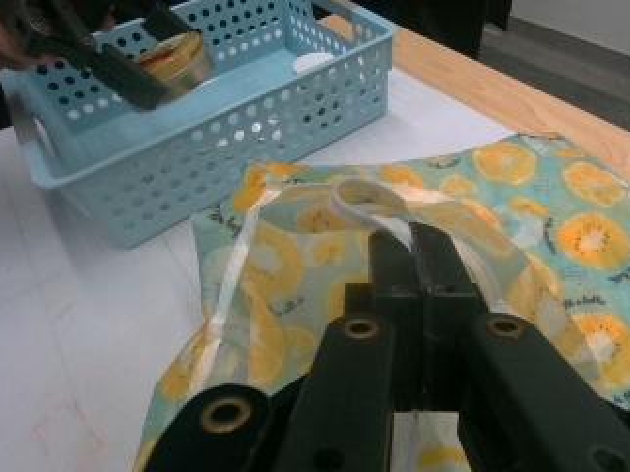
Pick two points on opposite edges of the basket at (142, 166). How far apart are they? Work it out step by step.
Actual span ~ 28.2 cm
Edge pixels: (32, 172), (391, 37)
Span in pixels = sqrt((391 - 32)**2 + (172 - 37)**2) = 384 px
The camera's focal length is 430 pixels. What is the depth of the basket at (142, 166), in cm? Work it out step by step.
Depth = focal length * actual span / span in pixels = 430 * 28.2 / 384 = 31.6 cm
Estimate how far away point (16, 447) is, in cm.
24.7
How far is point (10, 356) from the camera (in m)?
0.28
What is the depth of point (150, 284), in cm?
31.5
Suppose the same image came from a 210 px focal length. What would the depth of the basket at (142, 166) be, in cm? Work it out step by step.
Depth = focal length * actual span / span in pixels = 210 * 28.2 / 384 = 15.4 cm
